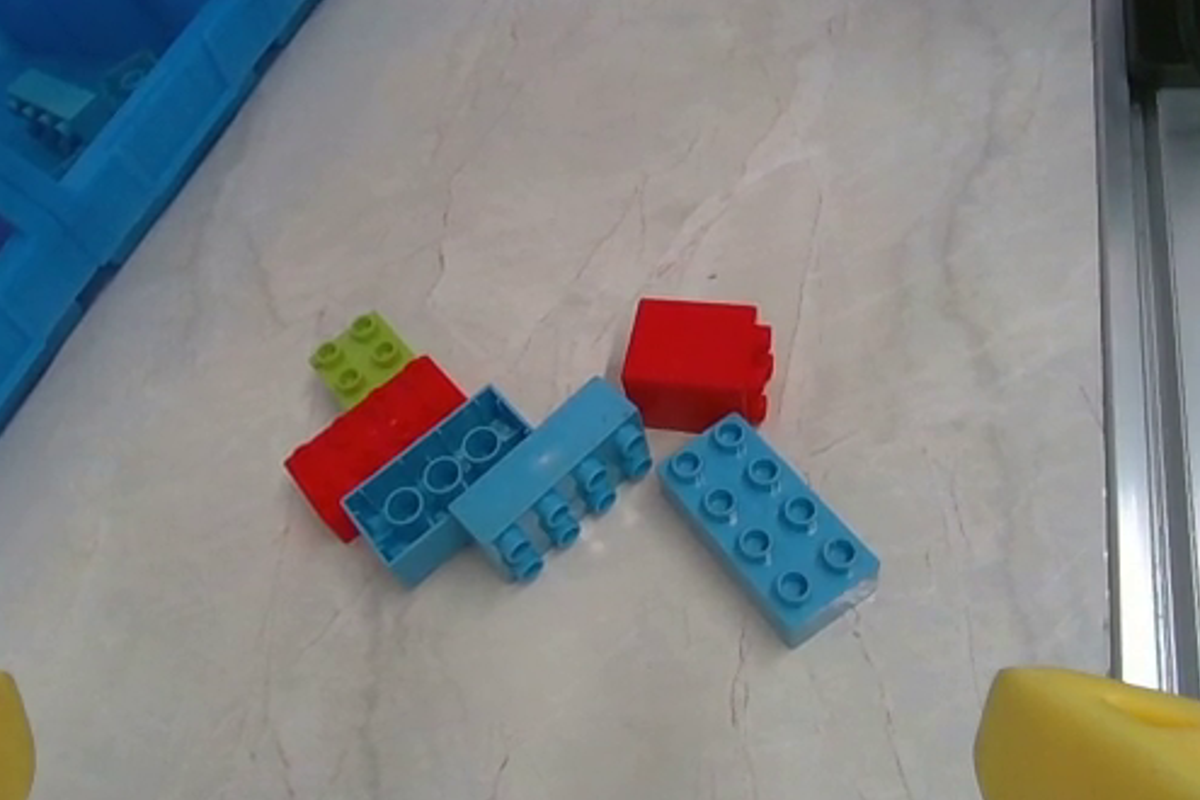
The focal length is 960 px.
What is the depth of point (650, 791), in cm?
26.1
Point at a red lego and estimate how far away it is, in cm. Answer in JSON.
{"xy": [699, 357], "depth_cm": 29.7}
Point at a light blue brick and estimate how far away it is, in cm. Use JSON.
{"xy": [398, 505], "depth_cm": 31.1}
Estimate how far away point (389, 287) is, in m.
0.391
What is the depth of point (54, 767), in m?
0.310
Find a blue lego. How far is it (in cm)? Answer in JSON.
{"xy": [781, 541], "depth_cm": 27.0}
